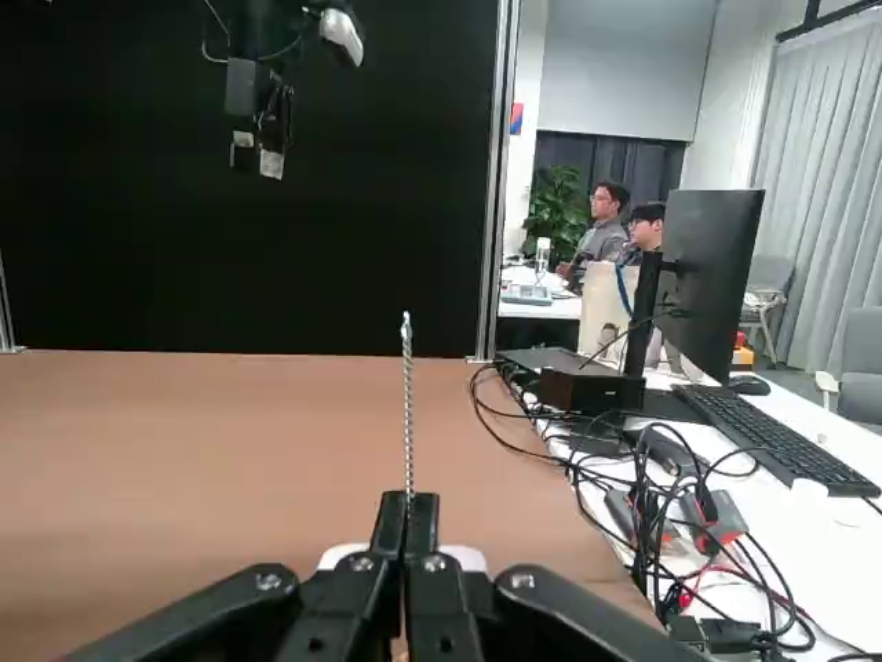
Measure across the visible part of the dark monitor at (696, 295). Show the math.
True span ≈ 30.8 cm
Edges: (685, 355), (717, 191)
Span in pixels = √((717 − 685)² + (355 − 191)²) = 167 px
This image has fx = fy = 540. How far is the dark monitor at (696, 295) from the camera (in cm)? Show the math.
Depth = focal length × true span ÷ span in pixels = 540 × 30.8 ÷ 167 = 99.6 cm
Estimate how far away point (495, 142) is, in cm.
125.3
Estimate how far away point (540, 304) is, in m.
2.170
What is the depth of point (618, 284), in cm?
144.6
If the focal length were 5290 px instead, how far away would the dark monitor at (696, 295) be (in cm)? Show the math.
Depth = focal length × true span ÷ span in pixels = 5290 × 30.8 ÷ 167 = 975.6 cm
